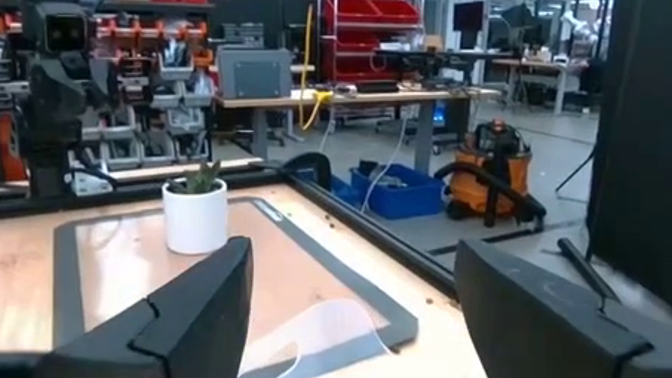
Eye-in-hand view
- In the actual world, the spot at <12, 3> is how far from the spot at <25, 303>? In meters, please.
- 2.213m.
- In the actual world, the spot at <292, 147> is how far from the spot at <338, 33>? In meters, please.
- 1.483m.
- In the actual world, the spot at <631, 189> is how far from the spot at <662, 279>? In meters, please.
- 0.421m.
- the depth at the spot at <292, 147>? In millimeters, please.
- 4009mm.
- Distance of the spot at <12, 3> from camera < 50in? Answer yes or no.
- No.
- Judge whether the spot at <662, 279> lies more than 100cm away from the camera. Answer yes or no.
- Yes.
